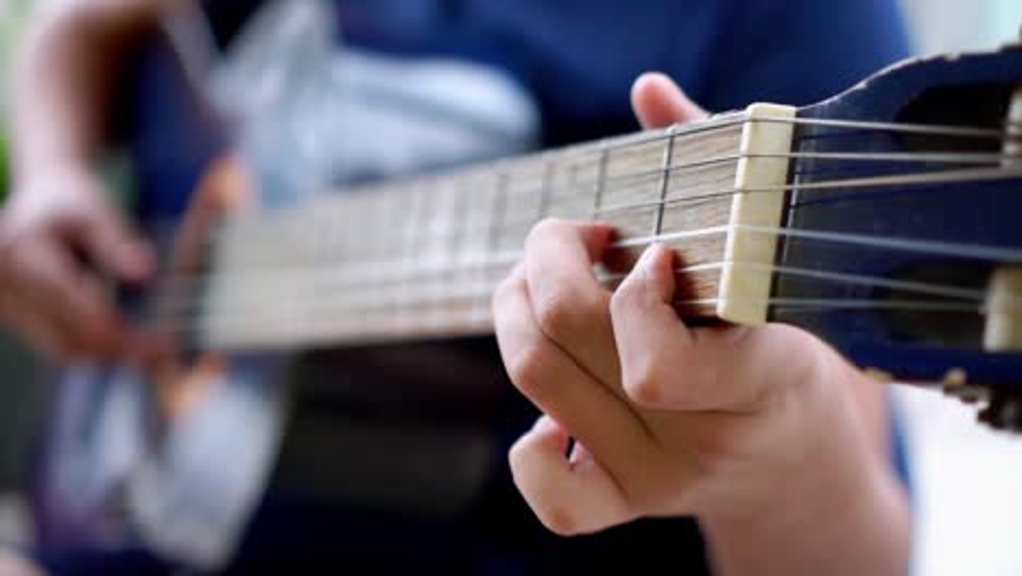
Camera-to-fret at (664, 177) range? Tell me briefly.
Close to 55 cm.
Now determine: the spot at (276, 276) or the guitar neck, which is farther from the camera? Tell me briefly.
The spot at (276, 276) is further.
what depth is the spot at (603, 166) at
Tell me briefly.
Roughly 58 cm.
